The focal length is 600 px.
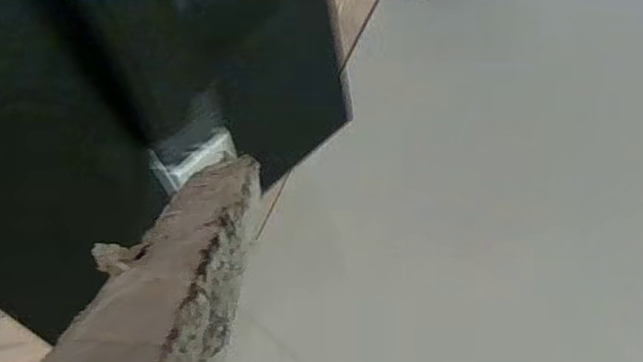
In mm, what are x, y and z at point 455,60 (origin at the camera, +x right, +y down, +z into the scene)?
(112, -100, 492)

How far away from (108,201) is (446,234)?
31.7cm

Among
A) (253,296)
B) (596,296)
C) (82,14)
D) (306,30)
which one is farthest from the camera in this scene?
(253,296)

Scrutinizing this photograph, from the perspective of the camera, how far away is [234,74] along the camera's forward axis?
232 mm

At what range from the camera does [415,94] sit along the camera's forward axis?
0.508 m

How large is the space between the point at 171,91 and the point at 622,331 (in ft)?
1.153

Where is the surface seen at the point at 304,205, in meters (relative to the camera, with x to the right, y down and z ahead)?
(-0.014, 0.024, 0.560)

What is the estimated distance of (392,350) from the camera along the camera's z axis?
1.634 feet

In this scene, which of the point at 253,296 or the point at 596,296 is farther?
the point at 253,296

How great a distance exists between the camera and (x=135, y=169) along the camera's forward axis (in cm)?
22.0

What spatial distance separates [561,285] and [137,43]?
0.351 meters

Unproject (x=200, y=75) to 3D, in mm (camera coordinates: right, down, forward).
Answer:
(-41, -36, 219)

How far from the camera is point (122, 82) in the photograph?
197 mm

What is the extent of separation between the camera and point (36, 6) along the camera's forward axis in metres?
0.168

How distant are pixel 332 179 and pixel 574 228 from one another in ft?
0.715

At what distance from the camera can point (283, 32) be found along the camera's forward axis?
0.241 m

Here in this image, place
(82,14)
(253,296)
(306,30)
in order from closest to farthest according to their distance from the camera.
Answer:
(82,14), (306,30), (253,296)

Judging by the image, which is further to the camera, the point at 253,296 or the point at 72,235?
the point at 253,296

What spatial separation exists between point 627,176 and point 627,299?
0.294 feet

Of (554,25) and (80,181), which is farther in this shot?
(554,25)

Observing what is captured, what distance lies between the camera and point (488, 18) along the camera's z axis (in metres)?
0.479

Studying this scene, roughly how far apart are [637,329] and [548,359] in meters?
0.070

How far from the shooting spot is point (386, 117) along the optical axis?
522mm
